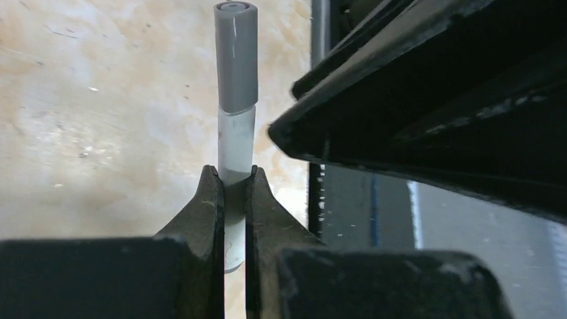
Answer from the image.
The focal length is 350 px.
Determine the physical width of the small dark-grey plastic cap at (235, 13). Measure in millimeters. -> 11 mm.
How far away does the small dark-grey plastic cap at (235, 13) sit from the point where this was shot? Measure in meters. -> 0.089 m.
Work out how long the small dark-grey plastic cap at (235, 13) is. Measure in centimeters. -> 3.1 cm.
